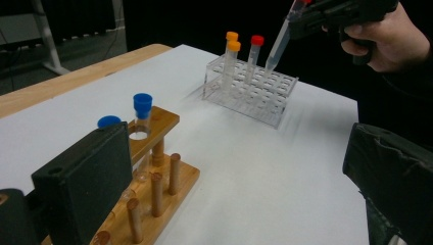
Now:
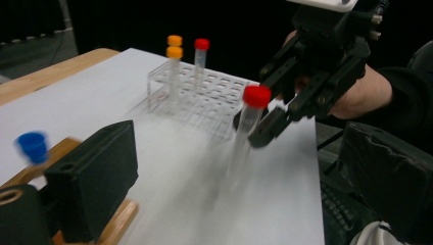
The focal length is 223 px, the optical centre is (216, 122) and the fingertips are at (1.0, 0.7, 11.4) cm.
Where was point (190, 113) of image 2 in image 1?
[240, 102]
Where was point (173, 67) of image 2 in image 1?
[229, 60]
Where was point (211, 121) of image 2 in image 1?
[260, 111]
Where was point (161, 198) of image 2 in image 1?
[217, 170]
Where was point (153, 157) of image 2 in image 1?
[208, 137]
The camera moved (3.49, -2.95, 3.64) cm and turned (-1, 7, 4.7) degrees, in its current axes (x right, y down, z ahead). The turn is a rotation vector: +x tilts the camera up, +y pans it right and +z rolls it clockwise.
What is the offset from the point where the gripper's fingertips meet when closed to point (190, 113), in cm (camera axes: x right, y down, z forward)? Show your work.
Same point in image 1: (240, 102)
Lens distortion: small
With the camera's turn undone = (240, 102) rotated by (1, -7, -4.7) degrees = (211, 97)
Disparity in x = 211 − 190 = 21 px
Pixels from centre = 211 − 216 = -5 px
Depth = (focal length × move right − pixels from centre × move ahead) / disparity = (223 × 3.49 − (-5) × 3.64) / 21 = (778.27 − (-18.2)) / 21 = 796.47 / 21 = 37.9 cm
Right of the camera = (x − centre x) × depth / focal length = (190 − 216) × 37.9 / 223 = -4.4 cm
Down from the camera = (y − centre y) × depth / focal length = (113 − 122) × 37.9 / 223 = -1.5 cm
From the fingertips = (right, down, depth) − fingertips = (-4.4, -1.5, 37.9) − (1.0, 0.7, 11.4) = (-5.4, -2.2, 26.5) cm
Would the fingertips close on that exact spot? no
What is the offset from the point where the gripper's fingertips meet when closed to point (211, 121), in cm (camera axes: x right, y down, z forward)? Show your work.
Same point in image 1: (260, 111)
Lens distortion: small
With the camera's turn undone = (260, 111) rotated by (1, -7, -4.7) degrees = (231, 105)
Disparity in x = 231 − 211 = 20 px
Pixels from centre = 231 − 216 = 15 px
Depth = (focal length × move right − pixels from centre × move ahead) / disparity = (223 × 3.49 − 15 × 3.64) / 20 = (778.27 − 54.6) / 20 = 723.67 / 20 = 36.2 cm
Right of the camera = (x − centre x) × depth / focal length = (211 − 216) × 36.2 / 223 = -0.8 cm
Down from the camera = (y − centre y) × depth / focal length = (121 − 122) × 36.2 / 223 = -0.2 cm
From the fingertips = (right, down, depth) − fingertips = (-0.8, -0.2, 36.2) − (1.0, 0.7, 11.4) = (-1.8, -0.9, 24.8) cm
Would the fingertips close on that exact spot? no
